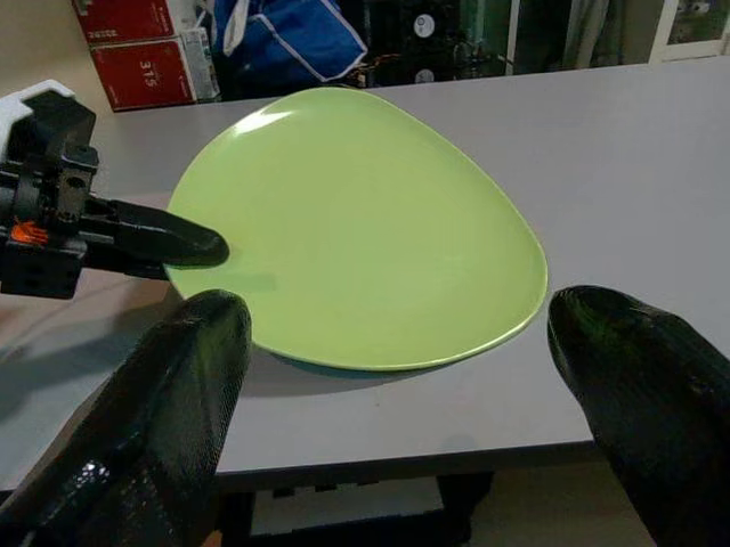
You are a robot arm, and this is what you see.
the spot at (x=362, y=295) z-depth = 24.5 centimetres
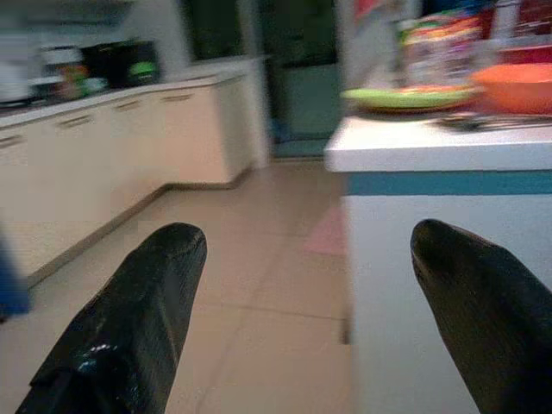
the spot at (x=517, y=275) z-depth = 6.8 centimetres
